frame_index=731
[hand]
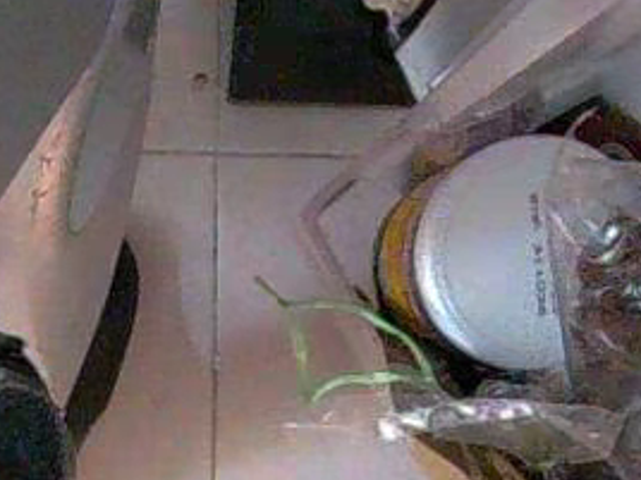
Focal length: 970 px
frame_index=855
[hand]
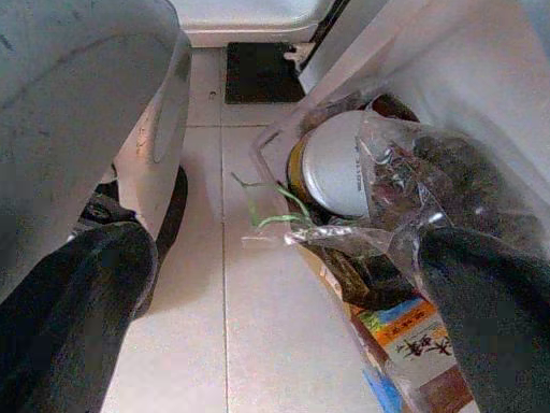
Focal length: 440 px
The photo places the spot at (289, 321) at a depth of 0.558 m.
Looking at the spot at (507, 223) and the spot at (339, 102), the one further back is the spot at (339, 102).
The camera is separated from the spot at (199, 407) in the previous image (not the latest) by 0.574 m.
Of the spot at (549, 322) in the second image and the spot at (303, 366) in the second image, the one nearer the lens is the spot at (549, 322) in the second image.
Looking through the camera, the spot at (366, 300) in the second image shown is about 0.346 m away.
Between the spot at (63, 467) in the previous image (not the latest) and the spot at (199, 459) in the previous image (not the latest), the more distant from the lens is the spot at (199, 459) in the previous image (not the latest).
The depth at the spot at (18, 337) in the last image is 0.060 m.
